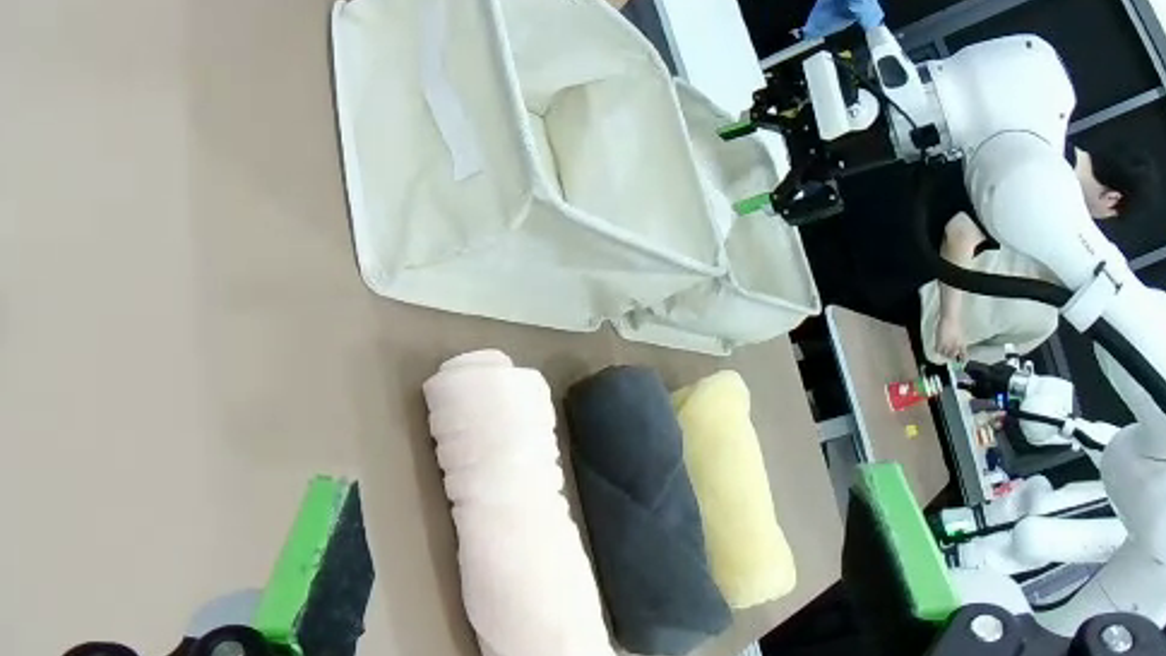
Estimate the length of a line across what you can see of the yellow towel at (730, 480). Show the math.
True span ≈ 21.0 cm
Edges: (703, 377), (763, 603)
Span in the image = sqrt((763 - 703)^2 + (603 - 377)^2) = 234 px
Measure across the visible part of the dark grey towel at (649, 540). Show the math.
True span ≈ 20.9 cm
Edges: (602, 371), (681, 653)
Span in the image = sqrt((681 - 602)^2 + (653 - 371)^2) = 293 px
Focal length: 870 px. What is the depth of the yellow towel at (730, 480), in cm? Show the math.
Distance from the camera = focal length * true span / span in the image = 870 * 21.0 / 234 = 78.1 cm
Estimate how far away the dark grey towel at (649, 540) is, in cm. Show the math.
Distance from the camera = focal length * true span / span in the image = 870 * 20.9 / 293 = 62.1 cm
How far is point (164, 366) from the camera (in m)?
0.364
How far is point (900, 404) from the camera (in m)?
2.394
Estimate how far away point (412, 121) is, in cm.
52.4
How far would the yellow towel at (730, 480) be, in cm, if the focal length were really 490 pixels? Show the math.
Distance from the camera = focal length * true span / span in the image = 490 * 21.0 / 234 = 44.0 cm
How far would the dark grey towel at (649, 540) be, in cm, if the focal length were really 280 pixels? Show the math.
Distance from the camera = focal length * true span / span in the image = 280 * 20.9 / 293 = 20.0 cm
